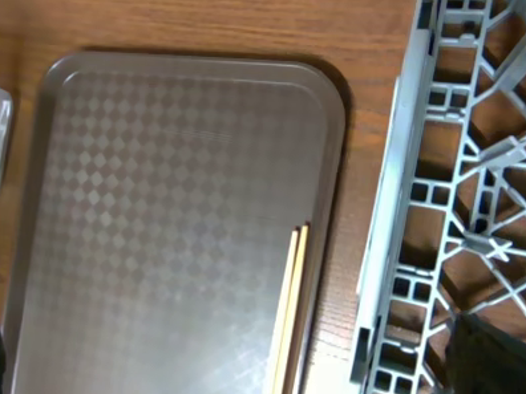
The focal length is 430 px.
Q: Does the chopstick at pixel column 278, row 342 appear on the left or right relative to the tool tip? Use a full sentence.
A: To bring the tool in line with the chopstick at pixel column 278, row 342, nudge it right.
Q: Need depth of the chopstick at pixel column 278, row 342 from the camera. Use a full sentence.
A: The distance from the camera to the chopstick at pixel column 278, row 342 is 33.8 cm.
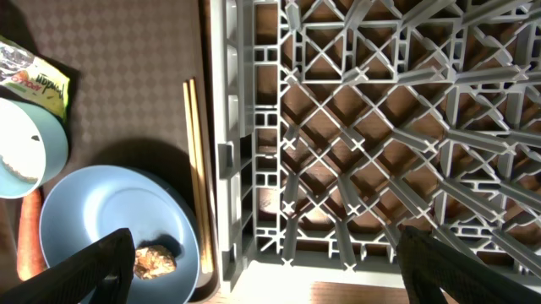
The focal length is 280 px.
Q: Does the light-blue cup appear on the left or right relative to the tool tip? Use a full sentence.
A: To bring the tool in line with the light-blue cup, nudge it left.
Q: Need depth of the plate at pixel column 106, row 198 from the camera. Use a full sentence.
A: The distance from the camera to the plate at pixel column 106, row 198 is 35.3 cm.
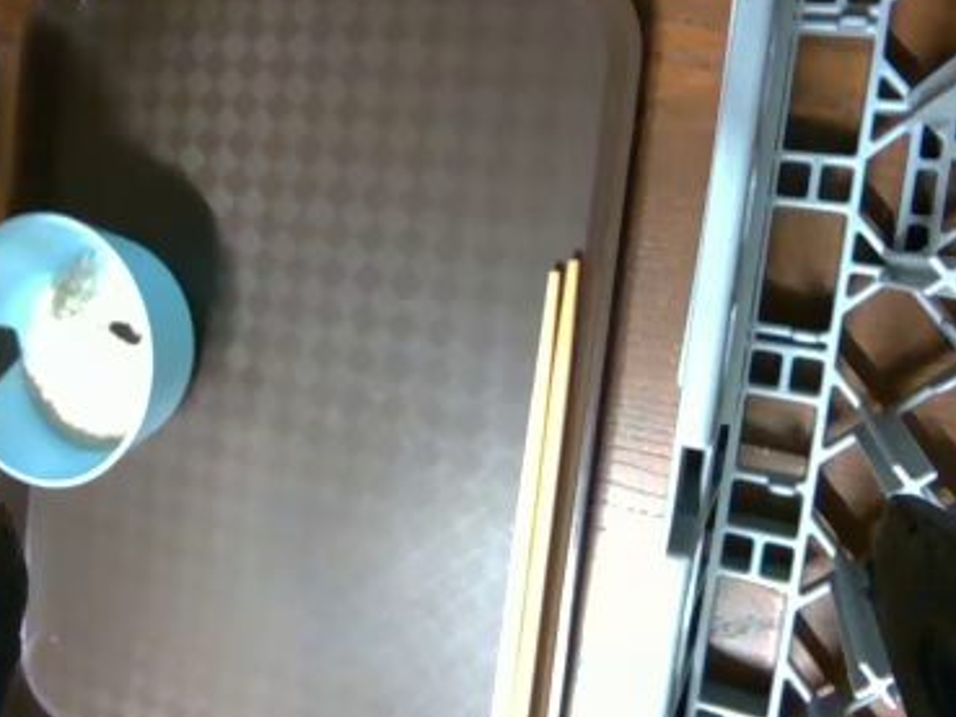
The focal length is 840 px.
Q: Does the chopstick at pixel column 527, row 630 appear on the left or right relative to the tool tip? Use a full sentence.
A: To bring the tool in line with the chopstick at pixel column 527, row 630, nudge it right.
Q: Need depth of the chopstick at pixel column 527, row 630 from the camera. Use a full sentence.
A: The distance from the camera to the chopstick at pixel column 527, row 630 is 33.8 cm.
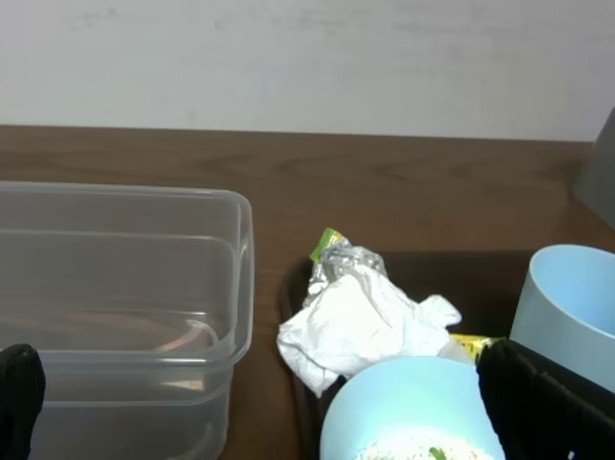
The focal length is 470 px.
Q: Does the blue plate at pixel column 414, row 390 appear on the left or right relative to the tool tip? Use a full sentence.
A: To bring the tool in line with the blue plate, nudge it right.
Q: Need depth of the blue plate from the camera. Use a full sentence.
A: The distance from the camera to the blue plate is 24.2 cm.
